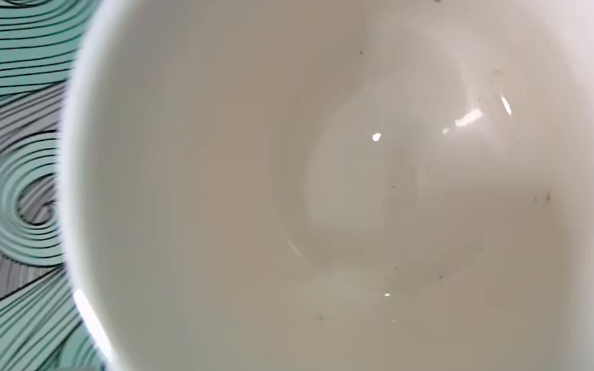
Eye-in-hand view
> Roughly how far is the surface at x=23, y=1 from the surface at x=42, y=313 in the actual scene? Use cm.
37.6
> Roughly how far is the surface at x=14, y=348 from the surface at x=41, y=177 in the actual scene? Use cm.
19.8
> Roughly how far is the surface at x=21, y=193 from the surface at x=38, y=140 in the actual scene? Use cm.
6.7
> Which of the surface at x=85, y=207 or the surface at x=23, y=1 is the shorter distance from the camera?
surface at x=85, y=207
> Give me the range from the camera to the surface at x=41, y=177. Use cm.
64.7
